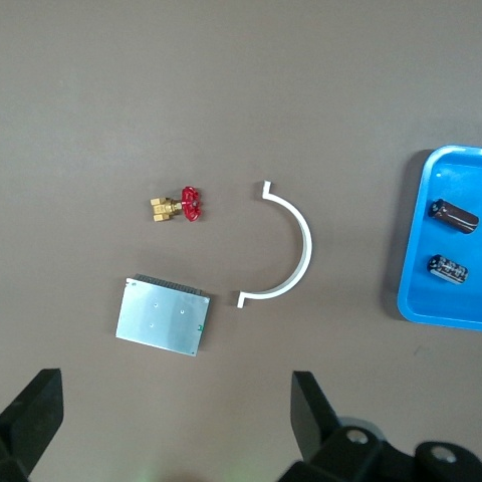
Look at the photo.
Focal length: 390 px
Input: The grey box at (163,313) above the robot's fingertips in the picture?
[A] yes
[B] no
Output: A
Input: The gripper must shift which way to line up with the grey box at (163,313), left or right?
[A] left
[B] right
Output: A
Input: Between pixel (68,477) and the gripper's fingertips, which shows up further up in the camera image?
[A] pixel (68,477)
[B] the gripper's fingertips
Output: B
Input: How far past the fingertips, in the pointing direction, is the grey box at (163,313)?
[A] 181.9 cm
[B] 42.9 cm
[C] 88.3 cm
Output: B
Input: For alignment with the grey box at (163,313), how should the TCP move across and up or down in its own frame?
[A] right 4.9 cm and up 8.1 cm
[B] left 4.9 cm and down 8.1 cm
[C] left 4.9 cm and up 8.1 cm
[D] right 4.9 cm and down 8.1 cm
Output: B
